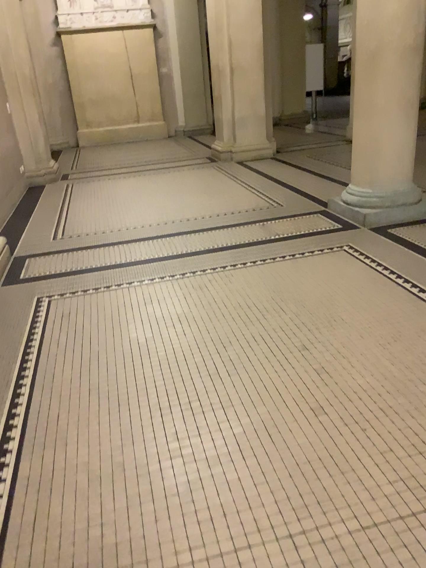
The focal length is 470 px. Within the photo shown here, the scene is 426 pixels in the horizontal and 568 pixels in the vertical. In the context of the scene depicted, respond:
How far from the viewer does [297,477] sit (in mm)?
1677

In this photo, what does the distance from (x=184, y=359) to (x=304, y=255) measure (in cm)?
161

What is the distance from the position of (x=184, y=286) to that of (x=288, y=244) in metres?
1.06

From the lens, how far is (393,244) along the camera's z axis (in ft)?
12.2

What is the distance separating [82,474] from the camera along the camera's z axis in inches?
69.9

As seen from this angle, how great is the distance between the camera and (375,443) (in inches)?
70.7

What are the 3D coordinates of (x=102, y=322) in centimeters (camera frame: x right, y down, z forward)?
(-69, 27, 296)

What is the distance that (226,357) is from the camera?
245cm

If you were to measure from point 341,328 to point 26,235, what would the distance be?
3.40 meters

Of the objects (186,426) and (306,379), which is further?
(306,379)

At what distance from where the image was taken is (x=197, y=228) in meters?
4.49

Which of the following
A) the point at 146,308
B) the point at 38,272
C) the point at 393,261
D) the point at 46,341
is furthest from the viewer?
the point at 38,272

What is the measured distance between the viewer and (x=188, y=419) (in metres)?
2.01

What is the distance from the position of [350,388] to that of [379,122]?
2.74 m

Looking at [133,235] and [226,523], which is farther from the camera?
[133,235]

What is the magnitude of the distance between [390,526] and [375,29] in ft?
12.0

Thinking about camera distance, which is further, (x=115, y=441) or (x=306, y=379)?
(x=306, y=379)

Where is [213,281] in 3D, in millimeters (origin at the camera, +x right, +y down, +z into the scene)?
(7, 29, 3395)

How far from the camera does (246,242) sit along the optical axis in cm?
409

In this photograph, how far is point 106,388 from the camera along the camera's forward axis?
7.48 ft

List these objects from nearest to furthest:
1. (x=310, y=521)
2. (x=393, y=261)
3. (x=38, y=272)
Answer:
(x=310, y=521)
(x=393, y=261)
(x=38, y=272)

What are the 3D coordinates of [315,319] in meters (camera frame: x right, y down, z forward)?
(0.60, 0.24, 2.73)

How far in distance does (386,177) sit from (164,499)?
11.4 feet
